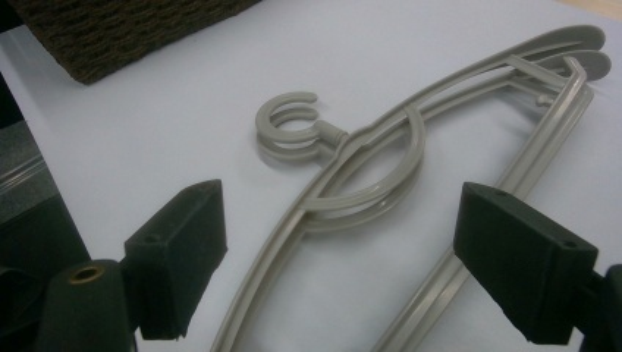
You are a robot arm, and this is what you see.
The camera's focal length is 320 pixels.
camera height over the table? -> 20.0 cm.
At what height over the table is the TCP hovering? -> 10.3 cm.
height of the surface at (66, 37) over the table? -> 4.9 cm.
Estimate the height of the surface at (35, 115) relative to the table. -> 0.0 cm.
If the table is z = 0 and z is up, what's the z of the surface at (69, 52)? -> 3.6 cm.
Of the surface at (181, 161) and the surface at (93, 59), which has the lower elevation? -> The surface at (181, 161).
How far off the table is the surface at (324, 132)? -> 2.4 cm.
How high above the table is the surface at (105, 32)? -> 4.0 cm.
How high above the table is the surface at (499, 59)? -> 2.5 cm.
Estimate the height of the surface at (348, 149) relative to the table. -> 2.3 cm.
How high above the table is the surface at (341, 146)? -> 2.7 cm.
